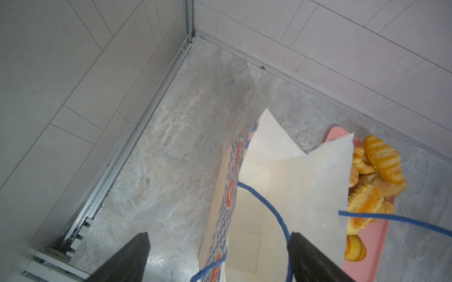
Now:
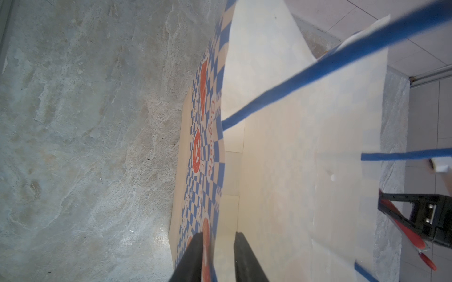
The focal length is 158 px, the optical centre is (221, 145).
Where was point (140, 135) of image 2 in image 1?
[213, 166]
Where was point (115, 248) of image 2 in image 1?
[177, 243]
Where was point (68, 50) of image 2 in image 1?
[188, 107]
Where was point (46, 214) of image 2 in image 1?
[147, 201]
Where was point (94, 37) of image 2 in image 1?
[202, 102]
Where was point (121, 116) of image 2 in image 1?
[205, 150]
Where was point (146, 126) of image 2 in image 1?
[218, 160]
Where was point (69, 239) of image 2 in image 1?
[153, 224]
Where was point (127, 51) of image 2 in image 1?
[218, 112]
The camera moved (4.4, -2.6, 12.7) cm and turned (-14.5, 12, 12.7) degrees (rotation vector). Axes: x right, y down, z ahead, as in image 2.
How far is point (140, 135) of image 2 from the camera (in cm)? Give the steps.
Same point in image 1: (213, 166)
Lens distortion: small
With the camera's turn undone = (213, 166) rotated by (14.5, -12, -12.7) degrees = (180, 131)
Shift in x = 180 - 140 = 40 px
Pixels from centre = 180 - 221 = -41 px
Depth = (focal length * move right - pixels from centre * move ahead) / shift = (158 * 4.4 - (-41) * 12.7) / 40 = (695.2 - (-520.7)) / 40 = 1215.9 / 40 = 30.4 cm
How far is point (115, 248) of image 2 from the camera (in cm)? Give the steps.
Same point in image 1: (177, 243)
Lens distortion: small, but non-square pixels can throw off triangulation
Estimated depth: about 29.6 cm
